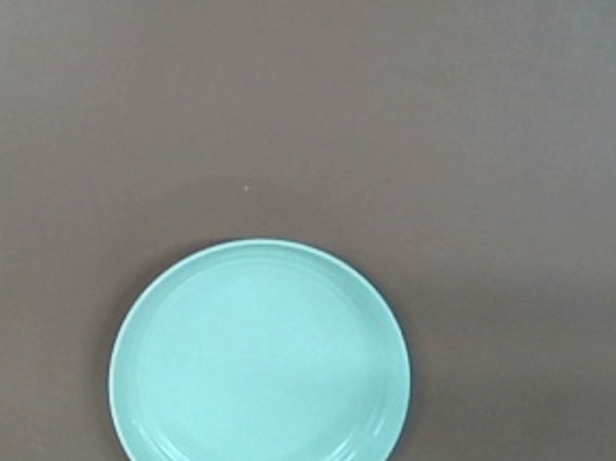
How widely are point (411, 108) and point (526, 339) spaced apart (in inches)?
7.05

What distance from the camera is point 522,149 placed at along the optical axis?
0.576 metres

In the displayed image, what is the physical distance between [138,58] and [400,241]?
21.3cm

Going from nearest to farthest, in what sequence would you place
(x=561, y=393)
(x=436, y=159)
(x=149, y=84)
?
(x=149, y=84) < (x=436, y=159) < (x=561, y=393)

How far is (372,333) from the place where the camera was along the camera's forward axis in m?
0.572

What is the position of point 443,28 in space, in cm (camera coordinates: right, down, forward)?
(8.7, -13.3, 55.6)

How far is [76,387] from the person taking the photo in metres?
0.560

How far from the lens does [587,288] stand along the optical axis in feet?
1.961

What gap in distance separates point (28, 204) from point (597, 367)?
405 mm

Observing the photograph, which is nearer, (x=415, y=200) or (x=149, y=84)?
(x=149, y=84)

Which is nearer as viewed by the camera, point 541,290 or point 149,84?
point 149,84

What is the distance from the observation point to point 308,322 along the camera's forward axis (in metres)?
0.570

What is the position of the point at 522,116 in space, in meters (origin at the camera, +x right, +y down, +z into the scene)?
(0.141, -0.076, 0.572)

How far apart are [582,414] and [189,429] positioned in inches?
10.74

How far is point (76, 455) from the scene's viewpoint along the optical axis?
0.567 m

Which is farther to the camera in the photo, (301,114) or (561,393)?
(561,393)

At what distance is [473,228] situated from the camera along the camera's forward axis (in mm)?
580

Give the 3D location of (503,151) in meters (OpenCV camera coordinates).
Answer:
(0.128, -0.054, 0.574)

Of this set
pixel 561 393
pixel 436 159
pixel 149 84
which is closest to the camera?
pixel 149 84

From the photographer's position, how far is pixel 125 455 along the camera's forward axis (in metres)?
0.572

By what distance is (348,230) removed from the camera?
1.863 feet

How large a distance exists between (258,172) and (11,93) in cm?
17.1

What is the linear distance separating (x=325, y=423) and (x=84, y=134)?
0.256m
